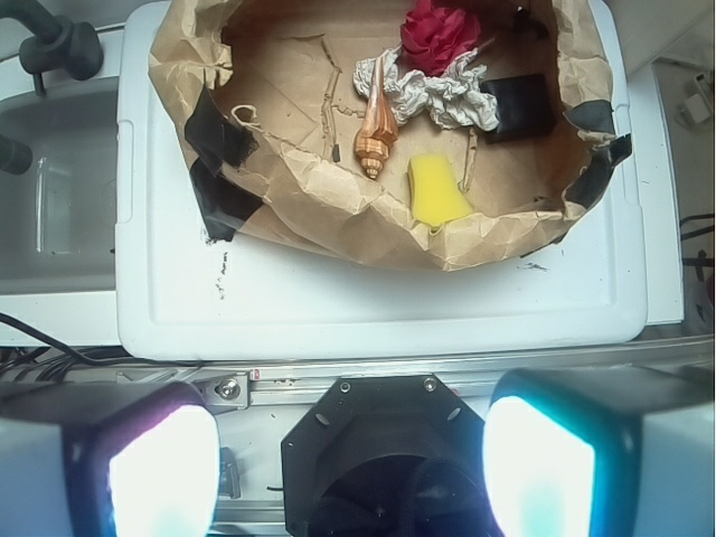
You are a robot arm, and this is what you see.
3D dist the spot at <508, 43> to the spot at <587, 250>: 6.6 inches
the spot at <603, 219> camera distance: 10.8 inches
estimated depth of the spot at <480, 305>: 10.6 inches
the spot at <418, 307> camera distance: 10.6 inches
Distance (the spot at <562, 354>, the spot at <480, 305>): 2.9 inches
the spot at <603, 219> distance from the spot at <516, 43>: 5.9 inches
